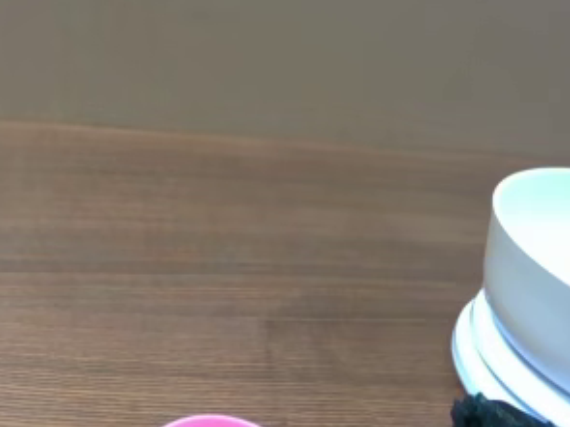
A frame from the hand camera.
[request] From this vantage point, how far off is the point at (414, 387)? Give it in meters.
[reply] approximately 0.365 m
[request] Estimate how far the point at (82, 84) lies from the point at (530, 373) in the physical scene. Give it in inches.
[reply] approximately 17.4 in
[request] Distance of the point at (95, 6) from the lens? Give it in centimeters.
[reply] approximately 53.8 cm
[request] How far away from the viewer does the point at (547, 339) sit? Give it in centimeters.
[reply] approximately 30.6 cm
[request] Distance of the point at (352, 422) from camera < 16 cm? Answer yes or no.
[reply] no
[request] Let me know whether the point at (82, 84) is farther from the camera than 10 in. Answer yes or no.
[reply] yes
